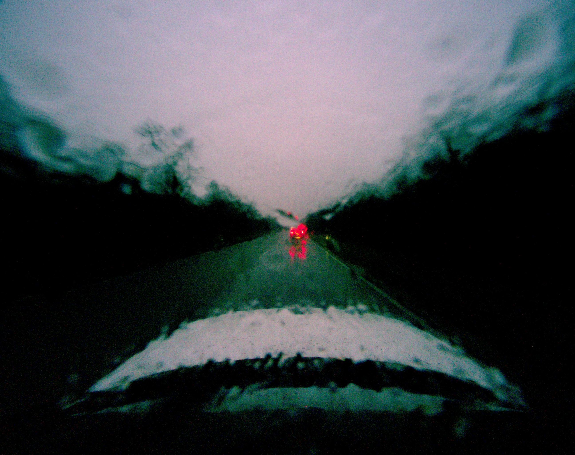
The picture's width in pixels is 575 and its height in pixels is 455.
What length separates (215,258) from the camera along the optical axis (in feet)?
35.6

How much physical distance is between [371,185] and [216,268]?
14.3 meters

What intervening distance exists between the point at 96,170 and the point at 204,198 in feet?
54.5

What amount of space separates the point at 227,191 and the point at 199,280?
31571 millimetres

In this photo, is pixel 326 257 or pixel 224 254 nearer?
pixel 224 254

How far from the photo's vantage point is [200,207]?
2696cm

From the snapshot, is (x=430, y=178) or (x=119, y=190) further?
(x=119, y=190)

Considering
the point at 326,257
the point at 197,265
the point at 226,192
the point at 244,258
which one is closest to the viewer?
the point at 197,265

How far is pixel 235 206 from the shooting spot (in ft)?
124

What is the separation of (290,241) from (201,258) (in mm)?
12952

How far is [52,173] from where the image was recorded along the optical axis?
9.30 m

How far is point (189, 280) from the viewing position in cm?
639

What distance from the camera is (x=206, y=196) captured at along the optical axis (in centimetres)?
2927

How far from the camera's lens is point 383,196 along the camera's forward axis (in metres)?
17.5

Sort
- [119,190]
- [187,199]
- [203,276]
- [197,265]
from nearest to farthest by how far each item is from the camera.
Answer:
[203,276] → [197,265] → [119,190] → [187,199]

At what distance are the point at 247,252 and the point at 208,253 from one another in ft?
7.86

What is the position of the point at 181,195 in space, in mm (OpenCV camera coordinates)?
(-10851, -3027, 21248)

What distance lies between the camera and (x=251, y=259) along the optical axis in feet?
34.0

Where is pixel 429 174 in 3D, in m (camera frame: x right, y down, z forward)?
(8.11, -3.02, 12.62)

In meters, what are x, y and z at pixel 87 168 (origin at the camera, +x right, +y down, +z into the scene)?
(-11.06, -3.07, 11.70)

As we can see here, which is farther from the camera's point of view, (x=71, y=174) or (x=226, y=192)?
(x=226, y=192)

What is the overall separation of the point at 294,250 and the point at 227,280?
54.0ft

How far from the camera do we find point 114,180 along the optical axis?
13632 mm
